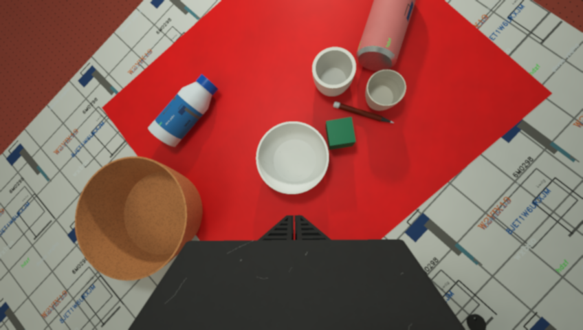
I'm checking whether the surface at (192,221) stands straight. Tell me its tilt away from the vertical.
12 deg
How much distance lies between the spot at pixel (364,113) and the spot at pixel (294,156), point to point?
0.115 m
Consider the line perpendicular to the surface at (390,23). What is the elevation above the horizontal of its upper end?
85 deg
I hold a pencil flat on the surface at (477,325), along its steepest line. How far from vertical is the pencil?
90 deg
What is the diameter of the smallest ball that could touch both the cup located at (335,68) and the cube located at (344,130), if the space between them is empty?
0.039 m
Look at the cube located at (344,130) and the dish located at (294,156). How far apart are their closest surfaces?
0.004 m
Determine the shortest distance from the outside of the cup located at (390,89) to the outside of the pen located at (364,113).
0.005 m
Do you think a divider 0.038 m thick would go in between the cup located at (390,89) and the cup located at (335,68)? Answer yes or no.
no
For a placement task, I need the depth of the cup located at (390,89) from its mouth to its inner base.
0.033 m
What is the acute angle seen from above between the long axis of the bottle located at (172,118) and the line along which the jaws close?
48 deg
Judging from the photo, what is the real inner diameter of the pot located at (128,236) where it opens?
0.148 m
